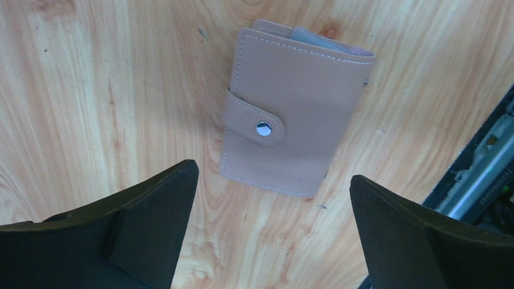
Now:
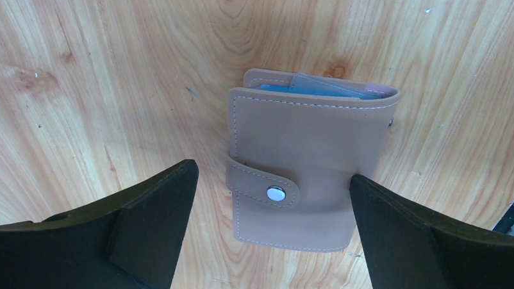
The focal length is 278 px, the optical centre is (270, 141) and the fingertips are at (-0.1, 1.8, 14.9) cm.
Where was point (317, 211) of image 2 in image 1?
[297, 153]
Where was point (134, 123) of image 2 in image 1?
[142, 58]
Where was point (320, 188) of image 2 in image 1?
[302, 129]
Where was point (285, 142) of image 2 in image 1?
[279, 82]
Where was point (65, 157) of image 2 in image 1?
[65, 85]
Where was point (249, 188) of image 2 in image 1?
[241, 121]
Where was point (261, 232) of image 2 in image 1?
[245, 170]
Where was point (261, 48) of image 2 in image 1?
[270, 2]
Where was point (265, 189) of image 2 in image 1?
[255, 124]
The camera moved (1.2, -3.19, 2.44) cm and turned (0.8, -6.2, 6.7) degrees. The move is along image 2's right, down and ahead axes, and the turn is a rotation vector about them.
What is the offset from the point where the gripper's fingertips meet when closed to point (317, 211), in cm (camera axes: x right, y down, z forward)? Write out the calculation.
Match in image 1: (297, 153)
Lens distortion: small
With the camera's turn undone = (297, 153) rotated by (-0.8, 6.2, -6.7) degrees = (329, 152)
Parallax in y = 152 - 211 = -59 px
Pixels from centre = 152 - 141 = 11 px
Depth = (focal length * move down - pixels from centre * move ahead) / parallax = (278 * (-3.19) - 11 * 2.44) / (-59) = (-886.82 - 26.84) / (-59) = -913.66 / (-59) = 15.5 cm
Right of the camera = (x - centre x) * depth / focal length = (317 - 270) * 15.5 / 278 = 2.6 cm
Down from the camera = (y - centre y) * depth / focal length = (211 - 141) * 15.5 / 278 = 3.9 cm
Offset = (right, down, depth) - fingertips = (2.6, 3.9, 15.5) - (-0.1, 1.8, 14.9) = (2.7, 2.1, 0.6) cm
Between the fingers? maybe
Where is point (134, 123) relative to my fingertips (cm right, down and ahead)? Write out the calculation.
Match in image 1: (142, 58)
Lens distortion: small
With the camera's turn undone = (142, 58) rotated by (-0.8, 6.2, -6.7) degrees = (169, 79)
Parallax in y = 79 - 123 = -44 px
Pixels from centre = 79 - 141 = -62 px
Depth = (focal length * move down - pixels from centre * move ahead) / parallax = (278 * (-3.19) - (-62) * 2.44) / (-44) = (-886.82 - (-151.28)) / (-44) = -735.54 / (-44) = 16.7 cm
Right of the camera = (x - centre x) * depth / focal length = (134 - 270) * 16.7 / 278 = -8.2 cm
Down from the camera = (y - centre y) * depth / focal length = (123 - 141) * 16.7 / 278 = -1.1 cm
Offset = (right, down, depth) - fingertips = (-8.2, -1.1, 16.7) - (-0.1, 1.8, 14.9) = (-8.1, -2.9, 1.8) cm
Between the fingers? no
